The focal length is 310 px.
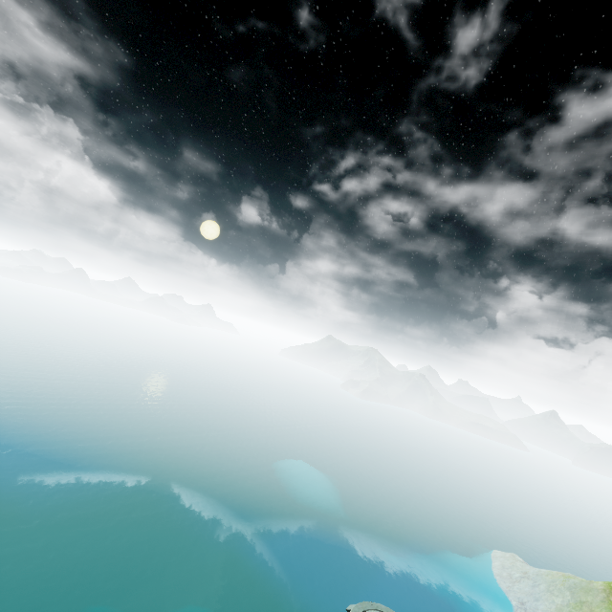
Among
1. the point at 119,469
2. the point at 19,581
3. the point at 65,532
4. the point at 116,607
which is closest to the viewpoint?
the point at 116,607

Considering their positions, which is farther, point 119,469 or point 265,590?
point 119,469

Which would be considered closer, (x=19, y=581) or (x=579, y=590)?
(x=19, y=581)

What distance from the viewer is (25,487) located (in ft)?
201

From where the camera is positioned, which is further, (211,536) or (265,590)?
(211,536)

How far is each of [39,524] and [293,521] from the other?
169 feet

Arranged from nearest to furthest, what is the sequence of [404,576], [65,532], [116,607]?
[116,607], [65,532], [404,576]

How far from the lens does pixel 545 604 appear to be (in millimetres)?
57250

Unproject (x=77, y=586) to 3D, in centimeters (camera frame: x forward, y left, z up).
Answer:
(4731, 3526, -4339)

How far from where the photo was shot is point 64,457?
75.3 m

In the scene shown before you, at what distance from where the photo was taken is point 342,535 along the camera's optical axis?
7425cm

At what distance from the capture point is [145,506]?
67312 millimetres

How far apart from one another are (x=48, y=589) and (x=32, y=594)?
1819 millimetres

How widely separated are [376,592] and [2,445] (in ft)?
291

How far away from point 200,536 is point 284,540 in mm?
19429

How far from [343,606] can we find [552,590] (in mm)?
40415

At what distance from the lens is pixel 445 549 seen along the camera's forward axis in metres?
78.8

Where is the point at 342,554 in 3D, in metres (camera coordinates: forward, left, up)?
(69.81, -8.40, -56.61)

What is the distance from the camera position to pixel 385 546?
2908 inches

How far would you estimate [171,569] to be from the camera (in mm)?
54875

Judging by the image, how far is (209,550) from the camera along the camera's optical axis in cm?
6312

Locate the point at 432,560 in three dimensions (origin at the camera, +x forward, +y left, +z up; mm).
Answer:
(70500, -29191, -58713)

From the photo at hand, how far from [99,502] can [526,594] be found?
8935 cm
